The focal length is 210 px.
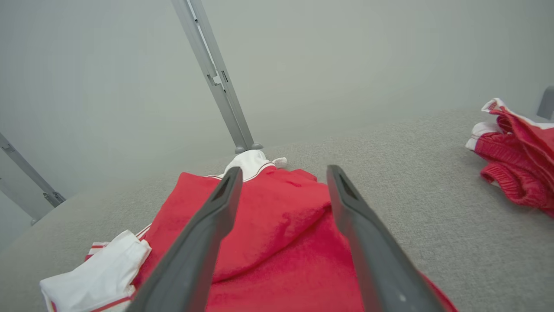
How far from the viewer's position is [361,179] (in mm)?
284

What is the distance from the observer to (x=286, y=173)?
27.7 cm

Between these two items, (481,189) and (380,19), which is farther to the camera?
(380,19)

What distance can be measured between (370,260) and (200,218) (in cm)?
5.9

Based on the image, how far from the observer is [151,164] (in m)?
0.874

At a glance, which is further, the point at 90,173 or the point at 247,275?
the point at 90,173

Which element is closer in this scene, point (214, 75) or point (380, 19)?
point (380, 19)

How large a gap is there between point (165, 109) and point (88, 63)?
28.2cm

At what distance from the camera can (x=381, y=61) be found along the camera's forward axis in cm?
60.3

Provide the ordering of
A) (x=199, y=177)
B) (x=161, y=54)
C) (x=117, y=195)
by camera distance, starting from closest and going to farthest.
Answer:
1. (x=199, y=177)
2. (x=117, y=195)
3. (x=161, y=54)

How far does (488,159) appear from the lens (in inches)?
9.42

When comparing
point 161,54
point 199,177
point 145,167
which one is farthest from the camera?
point 145,167

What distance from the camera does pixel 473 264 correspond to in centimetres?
16.8

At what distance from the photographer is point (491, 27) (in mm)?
532

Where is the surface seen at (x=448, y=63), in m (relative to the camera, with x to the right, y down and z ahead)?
(0.483, -0.258, 0.589)

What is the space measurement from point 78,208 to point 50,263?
6.79 inches

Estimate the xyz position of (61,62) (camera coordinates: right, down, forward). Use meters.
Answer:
(-0.733, -0.313, 0.683)

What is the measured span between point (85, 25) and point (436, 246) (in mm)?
974

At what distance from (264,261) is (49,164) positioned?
4.099ft

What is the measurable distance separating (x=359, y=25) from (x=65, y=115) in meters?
1.082

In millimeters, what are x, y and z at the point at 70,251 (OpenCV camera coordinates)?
(-330, 155, 324)

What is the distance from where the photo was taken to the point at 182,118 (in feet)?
2.476

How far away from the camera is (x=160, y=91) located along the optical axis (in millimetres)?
710
